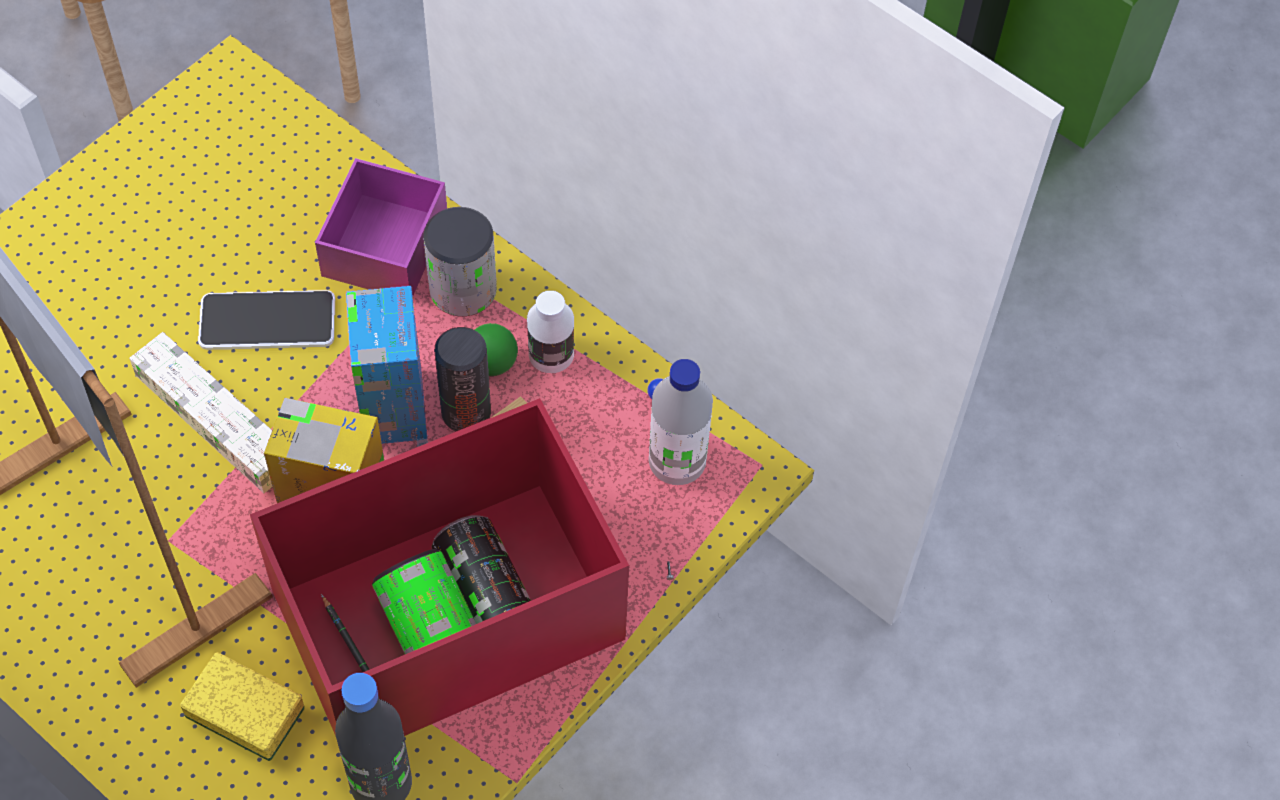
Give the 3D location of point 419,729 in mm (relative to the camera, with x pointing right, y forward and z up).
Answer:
(-215, 2007, -322)

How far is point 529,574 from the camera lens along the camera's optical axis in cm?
209.2

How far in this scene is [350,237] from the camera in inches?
90.48

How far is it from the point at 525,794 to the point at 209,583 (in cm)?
96.8

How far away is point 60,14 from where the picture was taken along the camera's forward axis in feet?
11.940

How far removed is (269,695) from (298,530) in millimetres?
163

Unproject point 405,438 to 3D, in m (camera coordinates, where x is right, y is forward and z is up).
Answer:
(-0.247, 2.164, -0.041)

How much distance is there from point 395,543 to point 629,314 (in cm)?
94.6

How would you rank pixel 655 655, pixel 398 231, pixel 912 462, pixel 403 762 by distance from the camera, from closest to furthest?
pixel 403 762
pixel 398 231
pixel 912 462
pixel 655 655

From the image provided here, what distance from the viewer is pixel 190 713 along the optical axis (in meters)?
1.985

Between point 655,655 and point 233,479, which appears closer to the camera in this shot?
point 233,479

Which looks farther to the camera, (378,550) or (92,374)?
(378,550)

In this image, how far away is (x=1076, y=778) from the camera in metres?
2.965

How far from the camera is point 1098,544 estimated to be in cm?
315.8

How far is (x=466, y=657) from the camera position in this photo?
191.7 cm

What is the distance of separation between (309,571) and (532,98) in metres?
0.906

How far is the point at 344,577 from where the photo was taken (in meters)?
2.085
